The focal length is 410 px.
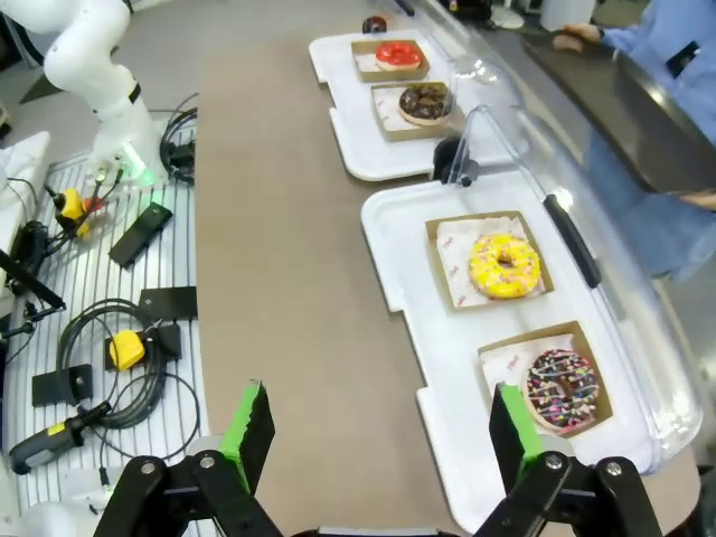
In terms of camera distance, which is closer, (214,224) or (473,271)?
(473,271)

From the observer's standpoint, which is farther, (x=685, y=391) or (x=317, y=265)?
(x=317, y=265)

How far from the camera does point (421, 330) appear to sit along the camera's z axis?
0.48m

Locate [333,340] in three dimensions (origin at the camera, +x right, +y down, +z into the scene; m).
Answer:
(-0.036, 0.076, 0.482)

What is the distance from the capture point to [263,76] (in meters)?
0.76

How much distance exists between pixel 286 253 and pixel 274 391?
18.9 cm

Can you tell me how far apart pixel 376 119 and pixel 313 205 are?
21.4 cm

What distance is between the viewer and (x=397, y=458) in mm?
413

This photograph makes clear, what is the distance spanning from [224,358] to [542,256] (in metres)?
0.42

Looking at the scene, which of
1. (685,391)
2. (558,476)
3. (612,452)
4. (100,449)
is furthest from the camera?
(100,449)

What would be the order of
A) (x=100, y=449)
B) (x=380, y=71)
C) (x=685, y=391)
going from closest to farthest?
(x=685, y=391) < (x=100, y=449) < (x=380, y=71)

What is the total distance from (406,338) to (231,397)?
22.1 centimetres

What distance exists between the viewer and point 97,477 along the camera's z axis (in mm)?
494

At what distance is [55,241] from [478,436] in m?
0.89

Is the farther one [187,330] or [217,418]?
[187,330]

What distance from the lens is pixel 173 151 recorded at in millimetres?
805

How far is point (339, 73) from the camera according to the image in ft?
2.44

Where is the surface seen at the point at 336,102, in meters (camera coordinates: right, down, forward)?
(-0.050, -0.316, 0.684)

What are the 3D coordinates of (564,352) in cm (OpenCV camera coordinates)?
(23.3, 8.8, 42.8)

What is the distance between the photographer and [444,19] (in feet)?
1.75

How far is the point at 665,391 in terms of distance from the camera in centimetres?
27.1

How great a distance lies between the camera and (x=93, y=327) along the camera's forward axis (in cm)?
63.1

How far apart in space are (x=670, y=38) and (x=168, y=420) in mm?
1077
